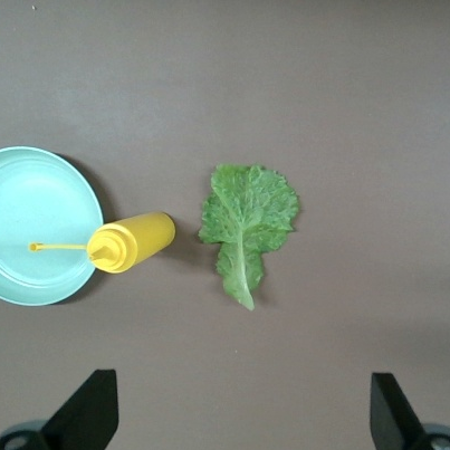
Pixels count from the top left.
Which object has less sideways clearance from the picture's left border, the yellow squeeze bottle located at (x=121, y=245) or the green lettuce leaf? -> the yellow squeeze bottle
To keep the yellow squeeze bottle located at (x=121, y=245) in the shot while discarding one half, left or right, which half goes? -> right
